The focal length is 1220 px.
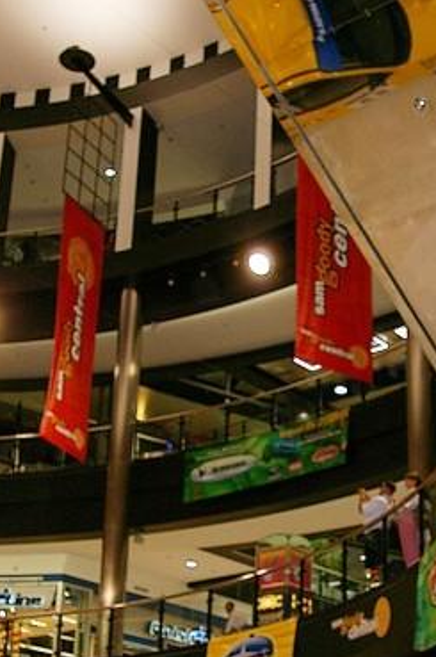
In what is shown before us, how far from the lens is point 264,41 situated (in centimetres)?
380

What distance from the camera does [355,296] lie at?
15.9 m

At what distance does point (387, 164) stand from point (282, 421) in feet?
67.7

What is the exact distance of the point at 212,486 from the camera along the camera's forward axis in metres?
23.2

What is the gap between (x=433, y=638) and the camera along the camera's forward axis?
1092 cm

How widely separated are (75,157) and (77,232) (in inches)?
222

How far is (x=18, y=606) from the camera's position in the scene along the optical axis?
27.5 m

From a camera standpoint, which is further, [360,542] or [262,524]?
[262,524]

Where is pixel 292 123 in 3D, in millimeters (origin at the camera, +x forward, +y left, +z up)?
(4098, -247, 663)

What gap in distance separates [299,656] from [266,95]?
39.0ft

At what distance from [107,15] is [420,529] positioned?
1464 cm

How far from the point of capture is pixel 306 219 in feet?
53.8

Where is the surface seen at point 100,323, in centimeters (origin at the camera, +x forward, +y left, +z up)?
(2557, 243, 9)

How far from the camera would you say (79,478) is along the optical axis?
25126 millimetres

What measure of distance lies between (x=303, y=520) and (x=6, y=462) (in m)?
6.74

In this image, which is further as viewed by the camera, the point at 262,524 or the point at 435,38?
the point at 262,524

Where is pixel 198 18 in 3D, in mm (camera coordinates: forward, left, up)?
(24558, 359, 5929)

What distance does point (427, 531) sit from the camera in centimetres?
1270

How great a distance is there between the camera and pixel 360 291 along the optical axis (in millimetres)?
15857

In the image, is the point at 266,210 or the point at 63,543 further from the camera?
the point at 63,543

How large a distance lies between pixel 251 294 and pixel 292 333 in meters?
2.40

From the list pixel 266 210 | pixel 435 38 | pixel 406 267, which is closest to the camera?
pixel 435 38

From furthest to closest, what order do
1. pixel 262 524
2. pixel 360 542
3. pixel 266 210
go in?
pixel 262 524
pixel 266 210
pixel 360 542
